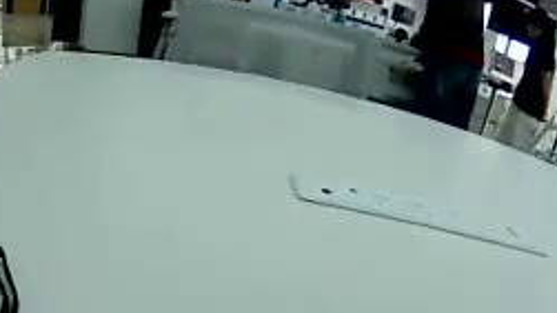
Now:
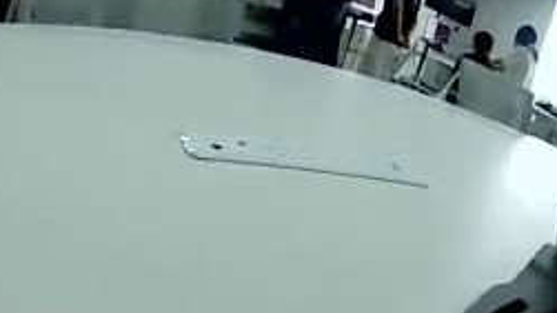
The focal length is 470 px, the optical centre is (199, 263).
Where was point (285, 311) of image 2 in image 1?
out of view
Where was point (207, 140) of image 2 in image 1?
[317, 184]
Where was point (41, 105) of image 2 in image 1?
[159, 135]
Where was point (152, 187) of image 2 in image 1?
[251, 223]
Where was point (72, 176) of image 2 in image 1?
[172, 203]
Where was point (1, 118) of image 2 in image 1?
[116, 143]
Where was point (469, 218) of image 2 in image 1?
out of view
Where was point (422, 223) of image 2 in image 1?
[533, 292]
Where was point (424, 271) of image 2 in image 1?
out of view
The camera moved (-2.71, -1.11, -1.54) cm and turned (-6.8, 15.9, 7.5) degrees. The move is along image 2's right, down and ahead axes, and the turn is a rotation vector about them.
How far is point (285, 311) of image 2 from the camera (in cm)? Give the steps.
Match in image 1: out of view, so can't triangulate
Estimated depth ≈ 26.6 cm
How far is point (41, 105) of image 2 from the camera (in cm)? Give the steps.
Match in image 1: (159, 135)
Lens distortion: too large to triangulate
Estimated depth ≈ 44.3 cm
